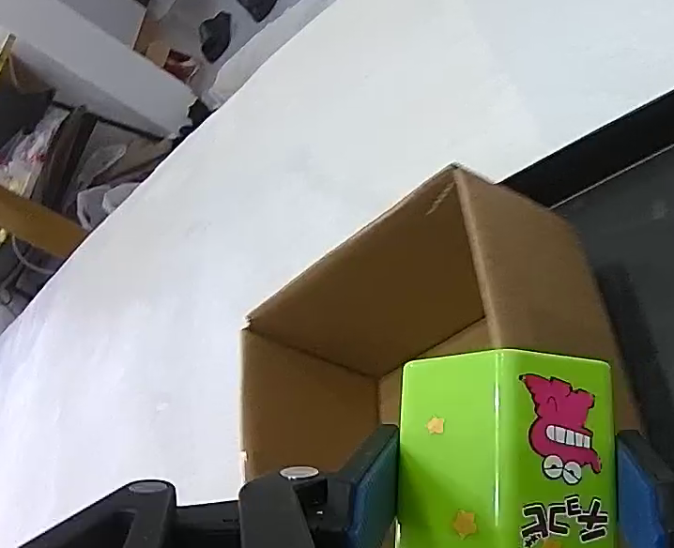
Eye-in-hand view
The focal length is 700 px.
what is distance of the open brown cardboard box located at (536, 266) to the camera
(in cm) Round it.
~25 centimetres

Estimate depth: the pink cartoon sticker. (in cm) Round it.
~12 centimetres

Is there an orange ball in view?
Nope

What's the z-distance of the spot at pixel (327, 429) from the camera? (in cm) Round it.
~33 centimetres

